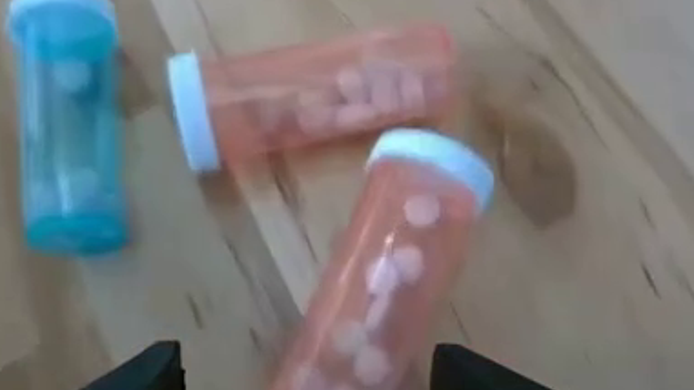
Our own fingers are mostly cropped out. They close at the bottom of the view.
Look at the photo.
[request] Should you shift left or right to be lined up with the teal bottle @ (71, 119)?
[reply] left
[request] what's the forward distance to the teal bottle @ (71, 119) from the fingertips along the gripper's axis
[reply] 1.9 inches
